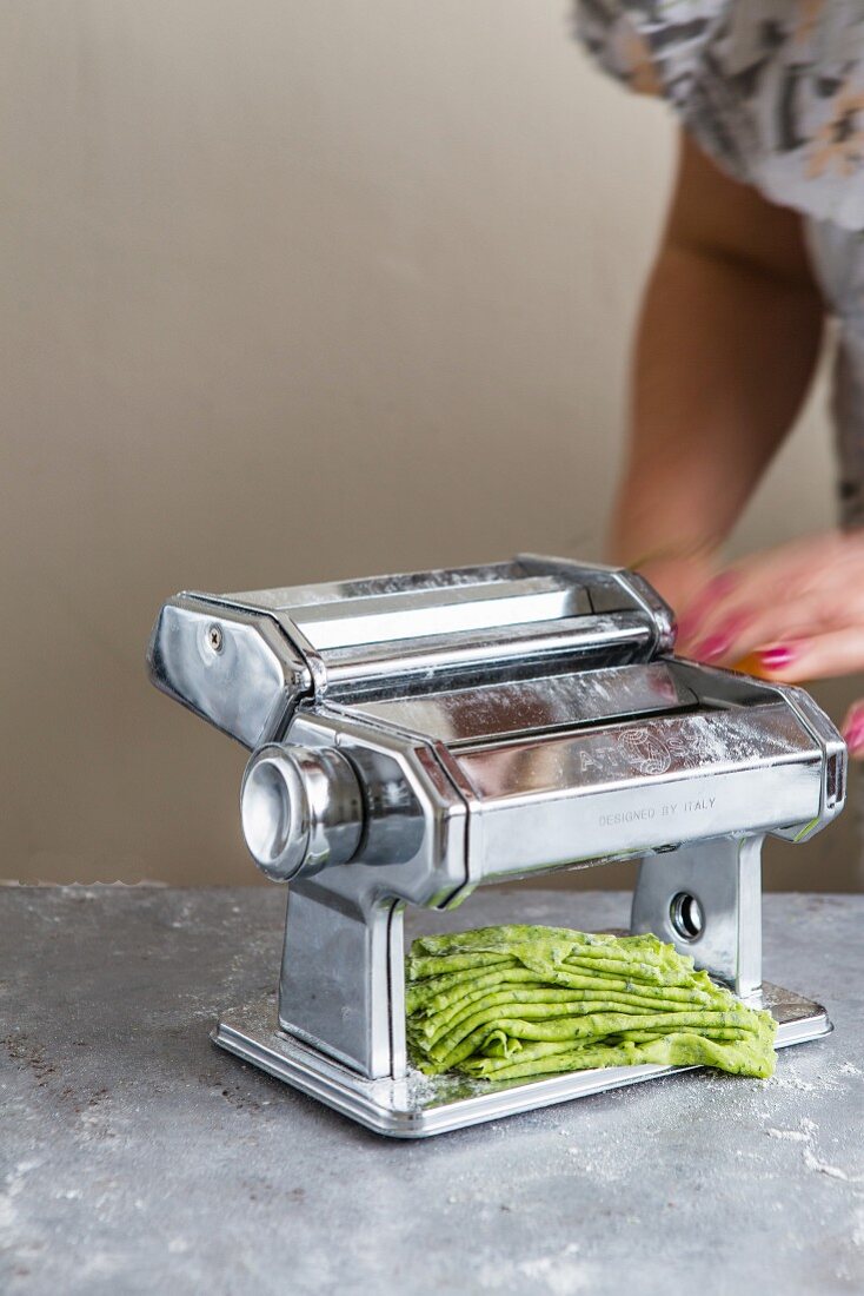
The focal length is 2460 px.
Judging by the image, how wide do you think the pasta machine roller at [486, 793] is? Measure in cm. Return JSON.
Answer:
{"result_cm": 19.6}
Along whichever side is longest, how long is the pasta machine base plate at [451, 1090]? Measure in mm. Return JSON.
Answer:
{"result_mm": 197}
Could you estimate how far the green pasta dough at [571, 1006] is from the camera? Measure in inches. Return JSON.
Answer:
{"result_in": 31.6}
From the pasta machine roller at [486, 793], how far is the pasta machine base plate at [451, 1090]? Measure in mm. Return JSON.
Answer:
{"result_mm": 103}
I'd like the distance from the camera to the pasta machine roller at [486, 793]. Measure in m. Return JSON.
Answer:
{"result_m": 0.753}
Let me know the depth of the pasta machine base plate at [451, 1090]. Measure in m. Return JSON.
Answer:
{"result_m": 0.786}
